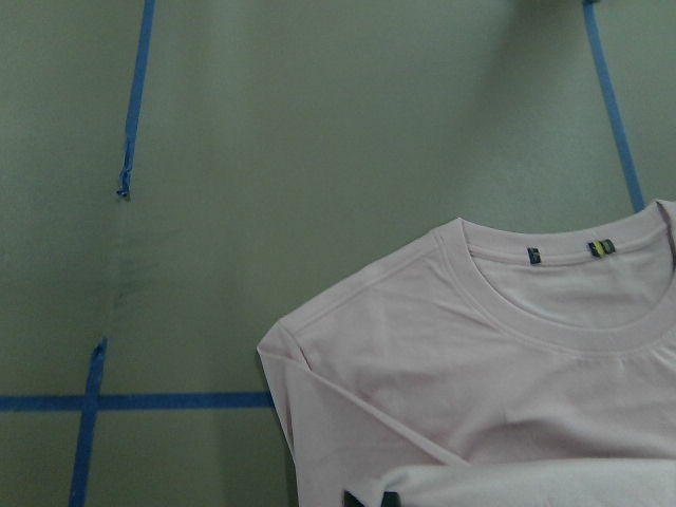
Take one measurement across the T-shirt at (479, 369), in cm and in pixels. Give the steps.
True span: about 17.1 cm
Opposite edges: (458, 218), (493, 463)
Span in the image = sqrt((493 - 458)^2 + (463 - 218)^2) = 247 px
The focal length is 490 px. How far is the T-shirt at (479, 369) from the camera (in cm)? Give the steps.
Distance = focal length * true span / span in the image = 490 * 17.1 / 247 = 33.9 cm
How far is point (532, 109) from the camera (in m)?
0.407
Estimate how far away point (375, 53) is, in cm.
42.6
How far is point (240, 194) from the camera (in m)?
0.377
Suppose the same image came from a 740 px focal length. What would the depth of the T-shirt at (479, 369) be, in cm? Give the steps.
Distance = focal length * true span / span in the image = 740 * 17.1 / 247 = 51.2 cm
